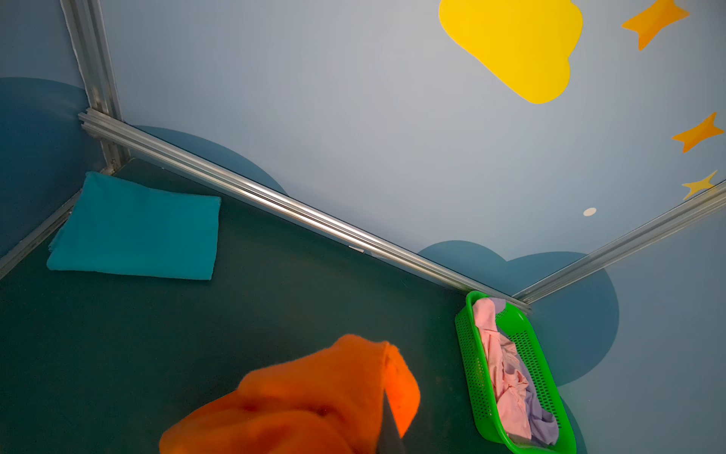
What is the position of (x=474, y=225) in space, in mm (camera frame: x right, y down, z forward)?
(290, -17, 650)

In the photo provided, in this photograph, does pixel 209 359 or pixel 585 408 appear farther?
pixel 585 408

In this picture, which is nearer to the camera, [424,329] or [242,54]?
[242,54]

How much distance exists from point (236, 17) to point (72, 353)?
51.8 centimetres

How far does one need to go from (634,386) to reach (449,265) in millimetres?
453

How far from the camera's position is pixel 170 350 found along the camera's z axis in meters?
0.407

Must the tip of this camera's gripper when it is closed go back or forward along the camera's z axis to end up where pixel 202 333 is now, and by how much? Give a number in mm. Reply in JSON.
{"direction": "forward", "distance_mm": 345}

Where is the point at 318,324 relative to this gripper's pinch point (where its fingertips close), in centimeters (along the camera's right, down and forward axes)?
(-9.0, 13.1, 44.9)

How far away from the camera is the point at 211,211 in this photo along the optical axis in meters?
0.539

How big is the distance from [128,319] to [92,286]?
0.247 ft

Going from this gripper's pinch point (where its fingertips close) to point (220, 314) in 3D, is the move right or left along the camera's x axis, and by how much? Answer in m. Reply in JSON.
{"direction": "left", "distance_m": 0.258}

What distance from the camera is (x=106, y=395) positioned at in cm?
35.0

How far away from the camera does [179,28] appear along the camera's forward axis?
1.341ft

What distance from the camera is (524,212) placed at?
23.96 inches

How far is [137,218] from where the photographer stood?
18.30 inches

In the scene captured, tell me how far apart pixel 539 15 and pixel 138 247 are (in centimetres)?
72.1

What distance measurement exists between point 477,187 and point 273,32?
47.7cm

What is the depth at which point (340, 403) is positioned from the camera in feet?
0.258

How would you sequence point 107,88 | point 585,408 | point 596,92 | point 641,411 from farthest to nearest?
point 585,408 → point 641,411 → point 107,88 → point 596,92

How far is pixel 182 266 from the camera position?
468 millimetres

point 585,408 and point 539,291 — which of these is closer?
point 585,408

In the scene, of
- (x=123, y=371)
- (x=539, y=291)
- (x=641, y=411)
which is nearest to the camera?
(x=123, y=371)

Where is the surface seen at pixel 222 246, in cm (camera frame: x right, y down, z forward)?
(-29.2, 2.8, 53.3)

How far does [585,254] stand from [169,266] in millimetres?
984

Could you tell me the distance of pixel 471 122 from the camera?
0.470 meters

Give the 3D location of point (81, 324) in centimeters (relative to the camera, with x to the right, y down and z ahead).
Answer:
(-41.6, 12.6, 37.6)

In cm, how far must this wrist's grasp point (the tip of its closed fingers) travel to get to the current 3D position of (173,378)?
44.4
